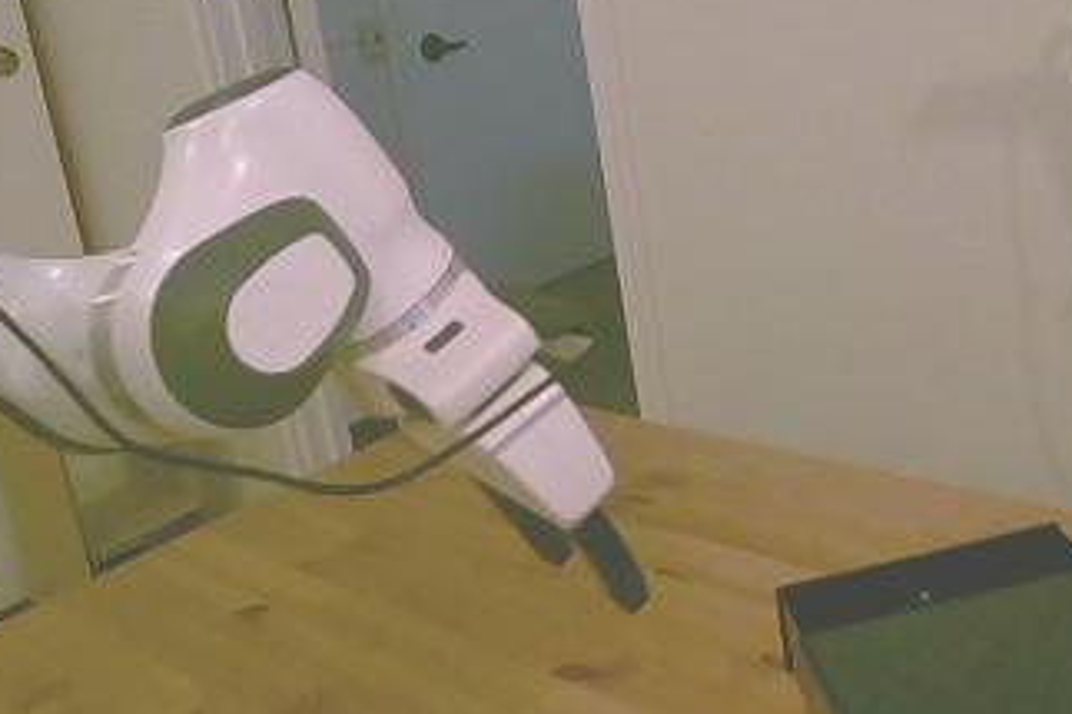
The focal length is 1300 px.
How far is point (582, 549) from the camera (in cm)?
68.9
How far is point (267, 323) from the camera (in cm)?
55.6
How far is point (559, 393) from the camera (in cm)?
63.1
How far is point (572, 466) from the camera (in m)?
0.63
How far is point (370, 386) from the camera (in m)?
0.65
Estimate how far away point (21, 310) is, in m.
0.60
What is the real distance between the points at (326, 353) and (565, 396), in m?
0.12
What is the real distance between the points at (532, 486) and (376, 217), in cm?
14.9
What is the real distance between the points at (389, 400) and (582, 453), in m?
0.10
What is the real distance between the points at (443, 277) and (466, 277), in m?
0.02
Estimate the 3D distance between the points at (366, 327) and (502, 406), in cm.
7.8
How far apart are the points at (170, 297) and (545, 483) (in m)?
0.19
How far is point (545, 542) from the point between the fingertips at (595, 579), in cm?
4.3
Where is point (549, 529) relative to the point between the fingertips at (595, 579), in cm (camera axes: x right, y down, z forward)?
-3.0, -2.4, 2.5
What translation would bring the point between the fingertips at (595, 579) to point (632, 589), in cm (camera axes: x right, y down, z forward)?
2.4, -0.6, -4.5
